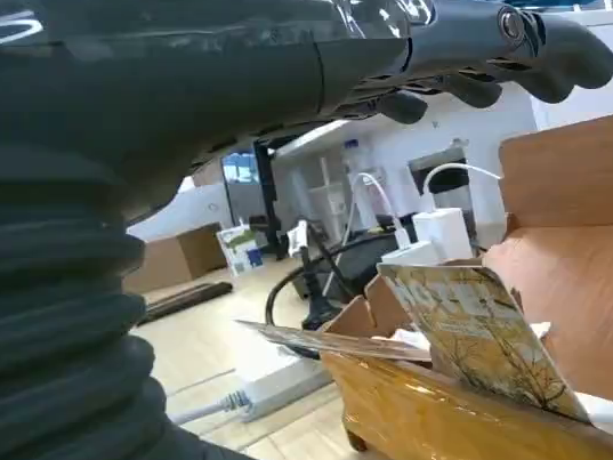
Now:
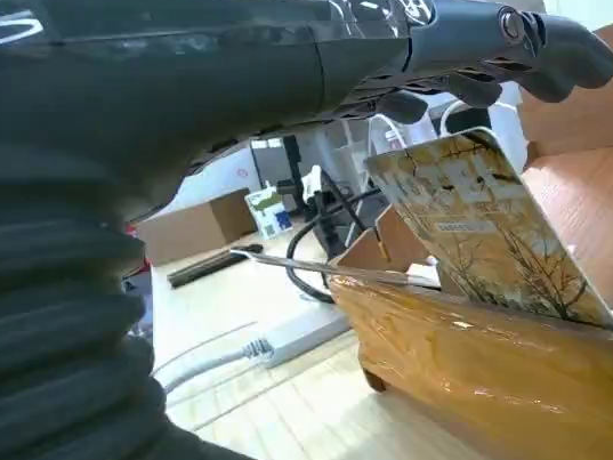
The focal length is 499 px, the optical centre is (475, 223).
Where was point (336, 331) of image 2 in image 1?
[316, 385]
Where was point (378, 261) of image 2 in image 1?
[365, 327]
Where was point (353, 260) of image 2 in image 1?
[341, 327]
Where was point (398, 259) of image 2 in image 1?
[385, 325]
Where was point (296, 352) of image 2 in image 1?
[275, 406]
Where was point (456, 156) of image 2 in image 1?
[463, 281]
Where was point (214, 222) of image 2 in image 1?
[181, 256]
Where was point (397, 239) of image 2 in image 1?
[386, 307]
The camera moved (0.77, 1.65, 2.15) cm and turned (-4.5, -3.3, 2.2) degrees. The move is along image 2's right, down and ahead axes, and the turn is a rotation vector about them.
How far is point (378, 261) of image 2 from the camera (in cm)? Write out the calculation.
Match in image 1: (365, 327)
Lens distortion: small
Corrected for the turn = (365, 327) rotated by (4.5, 3.3, -2.2) degrees = (399, 289)
Disparity in y = 289 − 261 = 28 px
Pixels from centre = 289 − 223 = 66 px
Depth = (focal length × move down − pixels from centre × move ahead) / disparity = (499 × 1.65 − 66 × 2.15) / 28 = (823.35 − 141.9) / 28 = 681.45 / 28 = 24.3 cm
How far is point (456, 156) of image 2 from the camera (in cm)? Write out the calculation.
Match in image 1: (463, 281)
Lens distortion: small
Corrected for the turn = (463, 281) rotated by (4.5, 3.3, -2.2) degrees = (493, 241)
Disparity in y = 241 − 156 = 85 px
Pixels from centre = 241 − 223 = 18 px
Depth = (focal length × move down − pixels from centre × move ahead) / disparity = (499 × 1.65 − 18 × 2.15) / 85 = (823.35 − 38.7) / 85 = 784.65 / 85 = 9.2 cm
